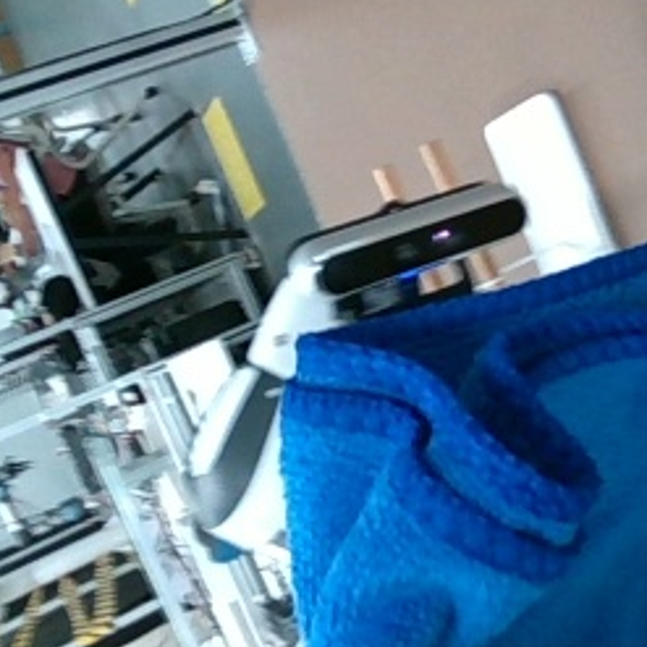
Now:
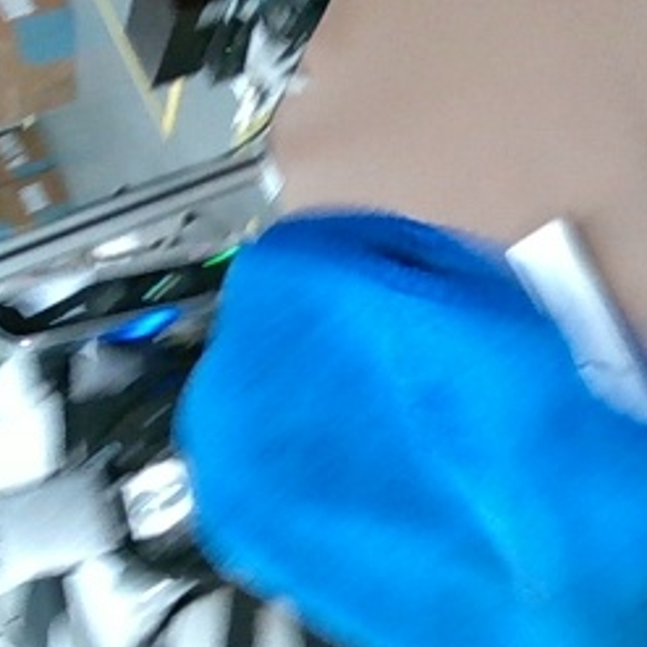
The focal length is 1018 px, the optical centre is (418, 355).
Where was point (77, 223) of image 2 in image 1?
[36, 80]
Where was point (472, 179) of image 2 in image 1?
[459, 48]
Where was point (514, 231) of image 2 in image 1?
[496, 105]
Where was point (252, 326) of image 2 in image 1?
moved
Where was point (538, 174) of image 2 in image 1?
[528, 44]
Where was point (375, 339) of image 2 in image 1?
moved
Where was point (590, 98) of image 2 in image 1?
out of view
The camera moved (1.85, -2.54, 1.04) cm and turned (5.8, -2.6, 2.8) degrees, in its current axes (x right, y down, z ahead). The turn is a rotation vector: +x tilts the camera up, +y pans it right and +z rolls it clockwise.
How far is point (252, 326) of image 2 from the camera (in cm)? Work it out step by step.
Match in image 1: it moved, so can't triangulate
Depth by eye ~ 27.4 cm
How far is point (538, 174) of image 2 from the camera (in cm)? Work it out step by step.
Match in image 1: (528, 44)
Lens distortion: small
Corrected for the turn = (528, 44) rotated by (-5.8, 2.6, -2.8) degrees = (559, 146)
Parallax in y = 146 - 174 = -28 px
Pixels from centre = 146 - 355 = -209 px
Depth = (focal length * move down - pixels from centre * move ahead) / parallax = (1018 * (-2.54) - (-209) * 1.04) / (-28) = (-2585.72 - (-217.36)) / (-28) = -2368.36 / (-28) = 84.6 cm
